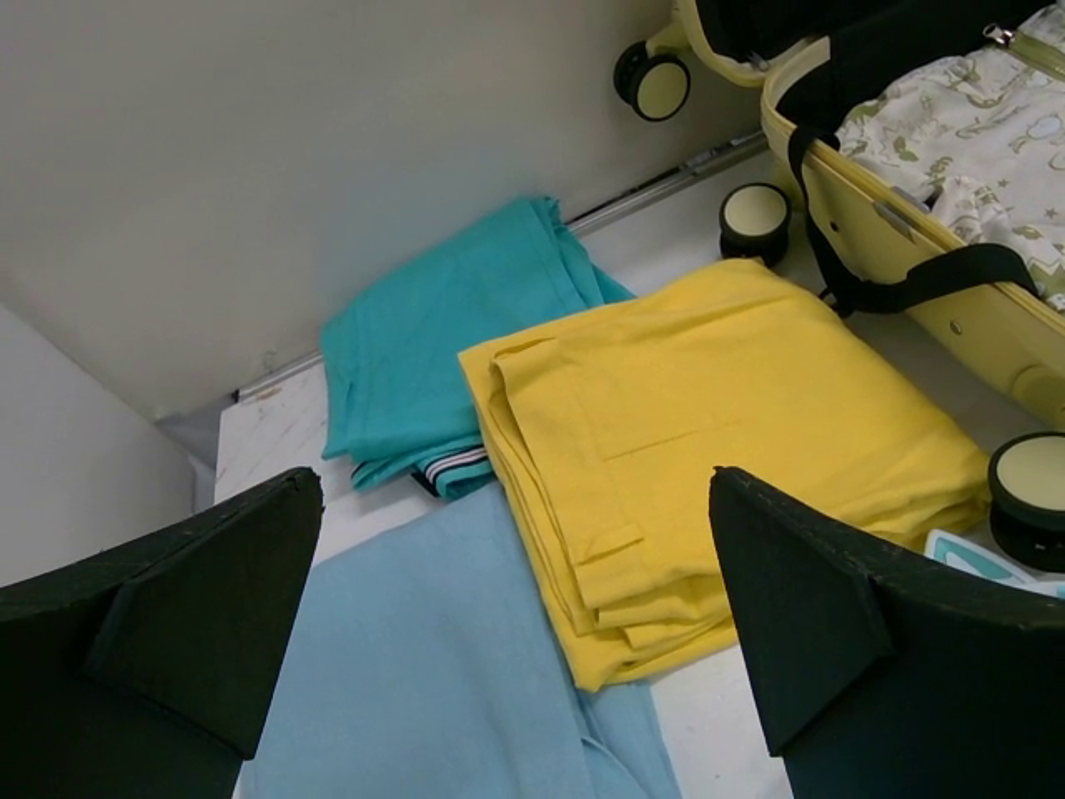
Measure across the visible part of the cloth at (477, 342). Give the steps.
Physical size ≈ 26.6 cm
Opposite edges: (342, 454), (586, 254)
Apparent size = sqrt((586 - 342)^2 + (454 - 254)^2) = 315 px
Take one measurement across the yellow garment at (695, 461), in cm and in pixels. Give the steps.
Physical size ≈ 25.8 cm
Opposite edges: (520, 527), (908, 382)
Apparent size = sqrt((908 - 520)^2 + (527 - 382)^2) = 414 px
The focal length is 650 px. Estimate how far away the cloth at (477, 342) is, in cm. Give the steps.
Distance = focal length * physical size / apparent size = 650 * 26.6 / 315 = 54.9 cm
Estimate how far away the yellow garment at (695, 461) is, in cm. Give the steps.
Distance = focal length * physical size / apparent size = 650 * 25.8 / 414 = 40.5 cm
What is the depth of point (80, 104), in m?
0.490
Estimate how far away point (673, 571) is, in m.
0.362
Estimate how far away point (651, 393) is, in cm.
43.5
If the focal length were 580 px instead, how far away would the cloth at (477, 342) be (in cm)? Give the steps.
Distance = focal length * physical size / apparent size = 580 * 26.6 / 315 = 49.0 cm
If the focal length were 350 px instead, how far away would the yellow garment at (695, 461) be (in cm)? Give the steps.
Distance = focal length * physical size / apparent size = 350 * 25.8 / 414 = 21.8 cm
